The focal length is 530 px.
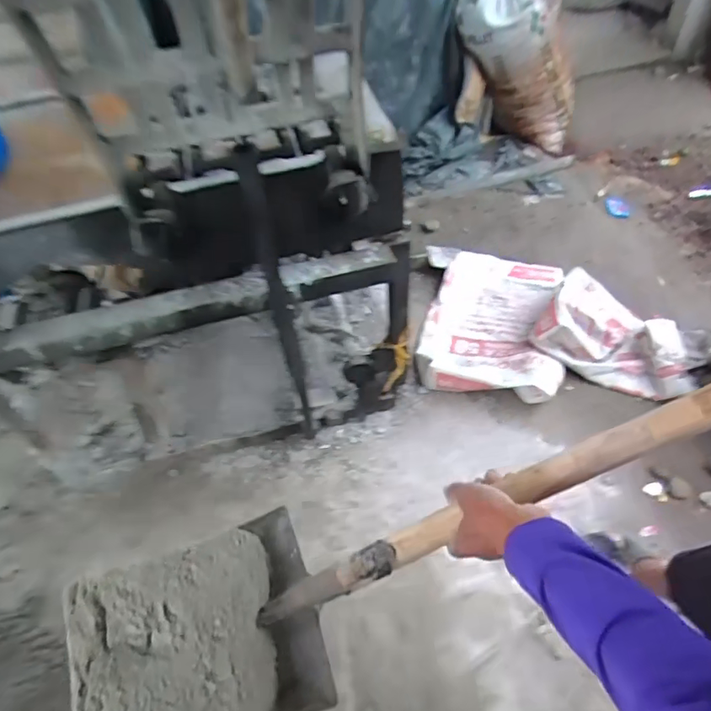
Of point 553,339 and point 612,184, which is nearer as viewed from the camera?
point 553,339

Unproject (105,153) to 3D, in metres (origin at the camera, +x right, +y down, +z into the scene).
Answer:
(-0.354, -0.286, 0.748)

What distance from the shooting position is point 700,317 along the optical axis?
1.786m

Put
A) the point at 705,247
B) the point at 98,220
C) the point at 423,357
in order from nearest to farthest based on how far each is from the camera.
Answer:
the point at 98,220 < the point at 423,357 < the point at 705,247

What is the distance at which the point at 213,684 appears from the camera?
0.603 metres

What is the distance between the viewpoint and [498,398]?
1536 mm

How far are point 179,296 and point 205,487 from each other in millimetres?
685

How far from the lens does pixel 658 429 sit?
48.3 cm

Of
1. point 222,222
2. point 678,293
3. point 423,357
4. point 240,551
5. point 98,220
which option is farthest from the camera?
point 678,293

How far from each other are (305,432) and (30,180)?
3.059 feet

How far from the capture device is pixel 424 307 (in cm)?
183.5

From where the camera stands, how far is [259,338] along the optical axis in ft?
6.081

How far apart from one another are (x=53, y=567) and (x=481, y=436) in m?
1.222

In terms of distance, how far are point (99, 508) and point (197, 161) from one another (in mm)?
1031

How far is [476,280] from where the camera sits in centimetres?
192.8

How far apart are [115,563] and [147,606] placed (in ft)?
3.232

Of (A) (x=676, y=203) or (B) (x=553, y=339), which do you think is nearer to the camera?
(B) (x=553, y=339)

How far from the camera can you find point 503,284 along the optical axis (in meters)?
1.933

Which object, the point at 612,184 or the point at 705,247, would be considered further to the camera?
the point at 612,184

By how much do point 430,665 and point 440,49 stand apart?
2.315 metres

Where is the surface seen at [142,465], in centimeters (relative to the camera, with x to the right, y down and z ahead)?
(-61.7, 31.8, 154.8)

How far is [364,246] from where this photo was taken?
47.92 inches

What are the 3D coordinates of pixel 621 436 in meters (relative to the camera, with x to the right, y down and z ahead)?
(0.251, 0.077, 0.496)
